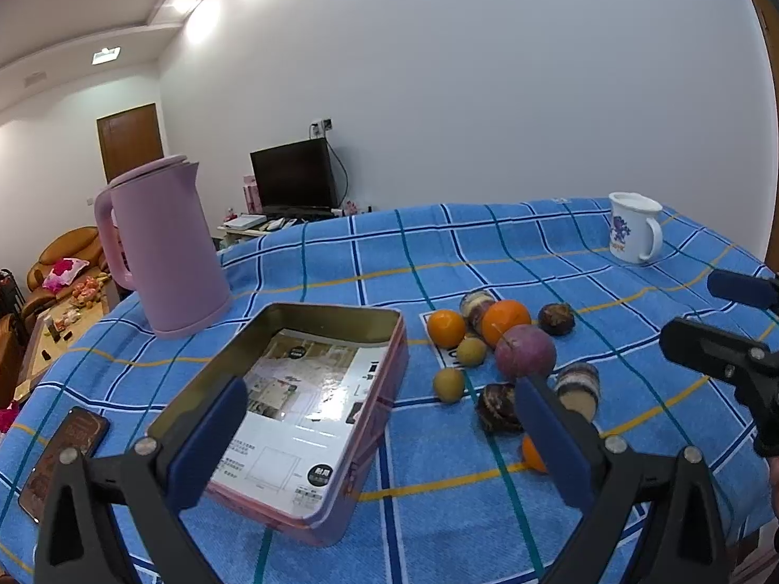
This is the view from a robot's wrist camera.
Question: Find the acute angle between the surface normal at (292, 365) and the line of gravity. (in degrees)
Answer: ~0 degrees

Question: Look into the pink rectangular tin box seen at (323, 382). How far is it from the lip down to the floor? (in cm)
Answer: ~4.3 cm

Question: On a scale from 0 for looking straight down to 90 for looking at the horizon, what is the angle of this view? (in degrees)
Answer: ~61 degrees

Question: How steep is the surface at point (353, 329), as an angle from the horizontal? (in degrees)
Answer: ~88 degrees

